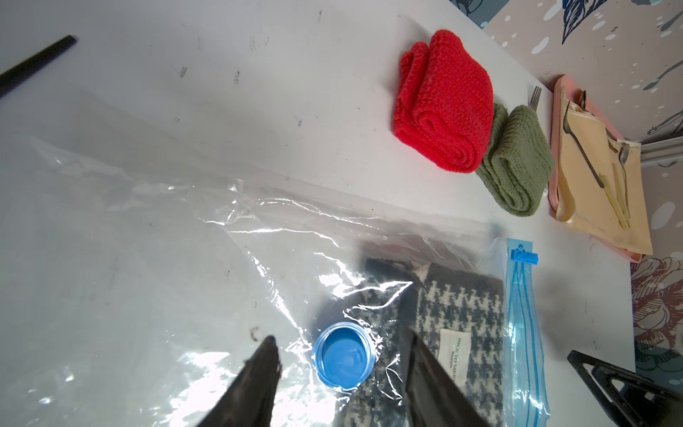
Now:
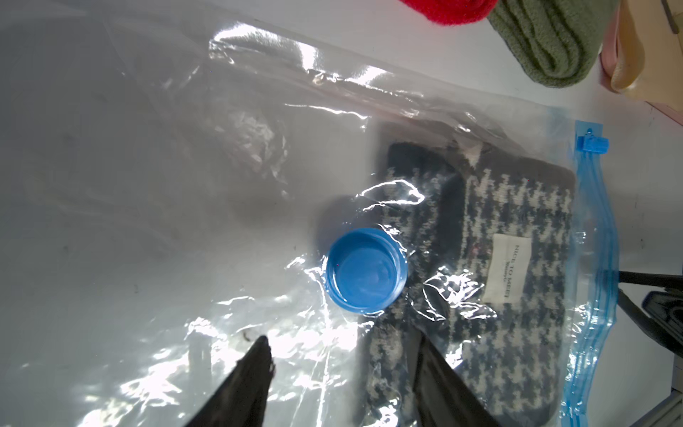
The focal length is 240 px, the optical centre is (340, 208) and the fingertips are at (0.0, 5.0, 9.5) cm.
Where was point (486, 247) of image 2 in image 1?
[435, 339]
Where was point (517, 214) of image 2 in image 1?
[458, 313]
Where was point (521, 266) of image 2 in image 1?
[463, 355]
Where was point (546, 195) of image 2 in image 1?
[480, 299]
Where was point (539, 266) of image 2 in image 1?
[479, 355]
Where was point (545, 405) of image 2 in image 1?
out of view
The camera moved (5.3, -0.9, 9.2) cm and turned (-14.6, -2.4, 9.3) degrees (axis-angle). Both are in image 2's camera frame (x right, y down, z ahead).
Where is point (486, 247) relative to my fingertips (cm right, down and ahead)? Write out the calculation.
Match in image 1: (435, 339)
Lens distortion: small, but non-square pixels can throw off triangulation
Estimated depth ≈ 16.9 cm
Right of the camera = (x - centre x) × depth / focal length = (486 - 340) × 16.9 / 240 = 10.3 cm
Down from the camera = (y - centre y) × depth / focal length = (247 - 208) × 16.9 / 240 = 2.7 cm
Offset = (right, down, depth) - fingertips = (10.3, 2.7, 16.9) - (0.0, 5.0, 9.5) = (10.3, -2.3, 7.4) cm
If I closed now, would that point be between the fingertips? no
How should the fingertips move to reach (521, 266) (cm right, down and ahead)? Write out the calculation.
Match in image 1: (463, 355)
Lens distortion: small, but non-square pixels can throw off triangulation
Estimated depth ≈ 18.0 cm
Right of the camera ≈ 13.6 cm
Down from the camera ≈ 4.1 cm
Offset = (right, down, depth) - fingertips = (13.6, 4.1, 18.0) - (0.0, 5.0, 9.5) = (13.6, -0.9, 8.5) cm
If I closed now, would that point be between the fingertips? no
